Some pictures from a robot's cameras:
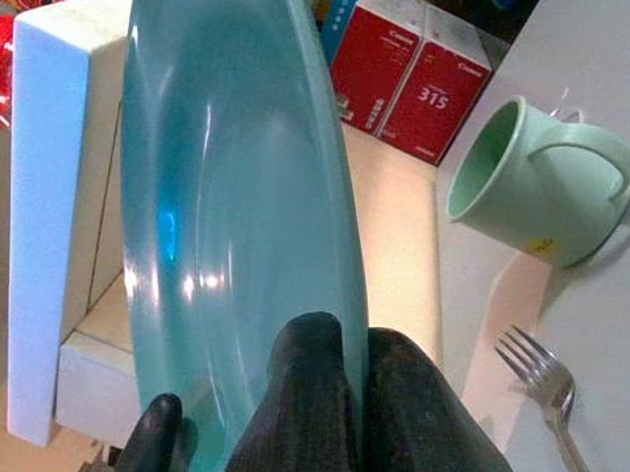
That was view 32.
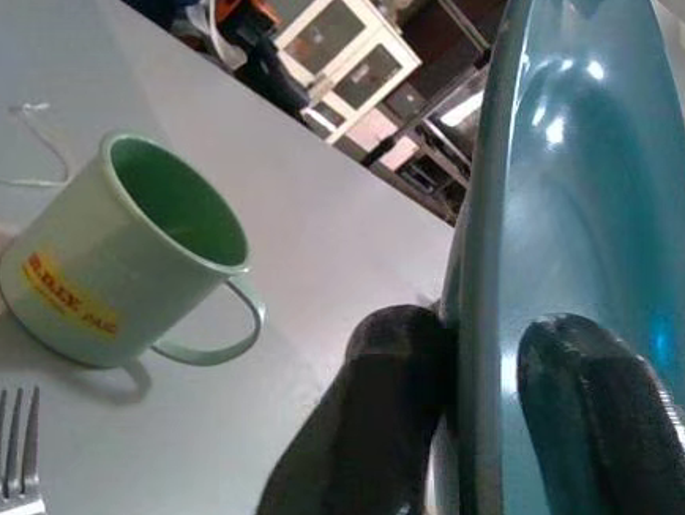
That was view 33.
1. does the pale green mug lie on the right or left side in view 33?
Left
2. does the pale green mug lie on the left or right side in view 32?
Right
